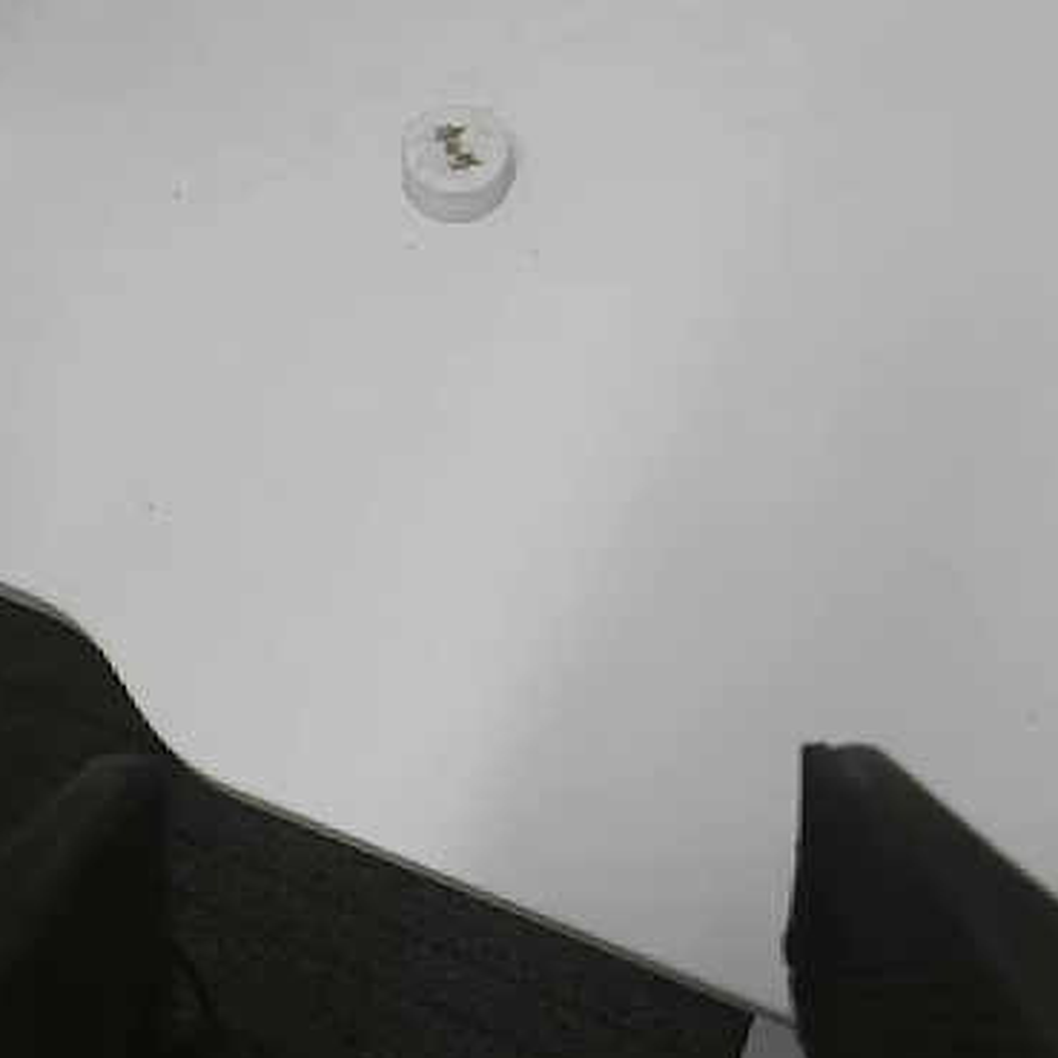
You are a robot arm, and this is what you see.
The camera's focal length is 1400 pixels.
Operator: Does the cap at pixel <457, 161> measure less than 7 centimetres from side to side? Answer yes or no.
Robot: Yes
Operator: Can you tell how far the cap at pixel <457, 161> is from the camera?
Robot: 37.1 centimetres
